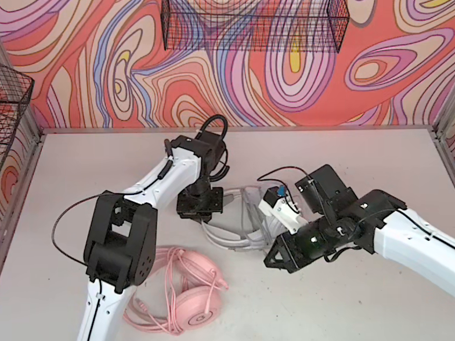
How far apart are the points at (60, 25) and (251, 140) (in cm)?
59.4
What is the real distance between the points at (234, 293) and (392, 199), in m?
0.446
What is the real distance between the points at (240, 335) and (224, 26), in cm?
71.5
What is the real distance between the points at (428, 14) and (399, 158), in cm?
37.9
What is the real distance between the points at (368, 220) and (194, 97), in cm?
73.9
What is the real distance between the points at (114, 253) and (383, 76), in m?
0.897
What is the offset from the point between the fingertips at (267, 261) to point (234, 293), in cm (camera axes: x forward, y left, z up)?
11.8, 6.0, -9.3
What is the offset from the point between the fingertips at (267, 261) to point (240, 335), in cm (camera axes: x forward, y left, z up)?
5.3, 4.9, -16.0
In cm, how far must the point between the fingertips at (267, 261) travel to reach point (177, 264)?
19.5
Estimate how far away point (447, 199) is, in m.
1.104
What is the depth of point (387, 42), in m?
1.091
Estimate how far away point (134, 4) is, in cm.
100.0
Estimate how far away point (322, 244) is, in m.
0.695
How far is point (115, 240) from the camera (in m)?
0.635
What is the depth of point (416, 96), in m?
1.215
